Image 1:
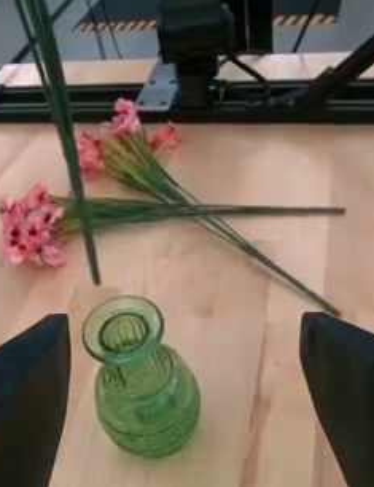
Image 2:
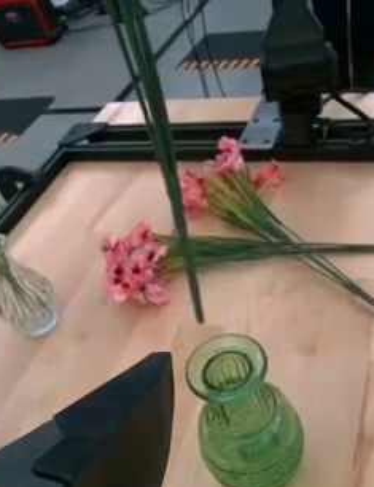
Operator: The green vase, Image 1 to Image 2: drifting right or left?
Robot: right
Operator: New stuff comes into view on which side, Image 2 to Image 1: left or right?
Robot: right
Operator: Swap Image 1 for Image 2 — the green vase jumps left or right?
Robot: right
